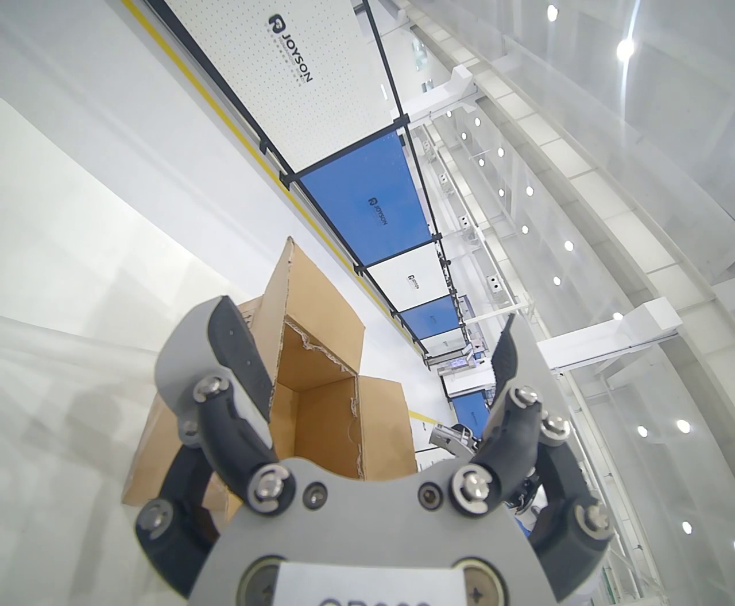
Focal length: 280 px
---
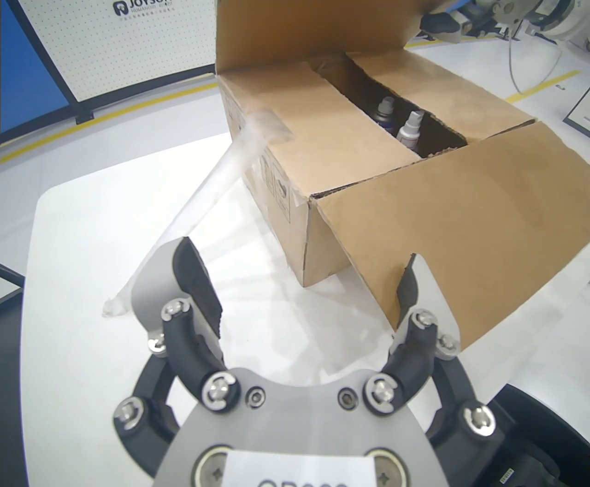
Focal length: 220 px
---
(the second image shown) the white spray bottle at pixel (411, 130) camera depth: 0.27 meters
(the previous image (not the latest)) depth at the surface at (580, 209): 4.76 meters
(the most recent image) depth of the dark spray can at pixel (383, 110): 0.33 meters
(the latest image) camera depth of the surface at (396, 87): 0.27 meters
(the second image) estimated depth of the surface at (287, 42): 0.26 meters
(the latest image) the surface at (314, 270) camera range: 0.26 meters
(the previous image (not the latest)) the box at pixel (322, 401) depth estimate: 0.58 meters
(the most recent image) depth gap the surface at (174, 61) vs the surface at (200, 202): 1.49 meters
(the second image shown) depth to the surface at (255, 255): 0.31 meters
